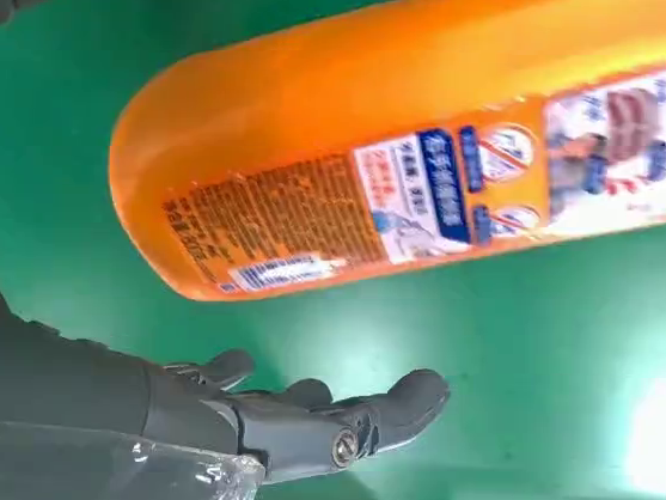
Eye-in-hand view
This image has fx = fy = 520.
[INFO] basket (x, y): no basket in view
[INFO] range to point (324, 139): 6in
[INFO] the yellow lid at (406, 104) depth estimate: not in the image
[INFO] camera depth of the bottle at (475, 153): 6in
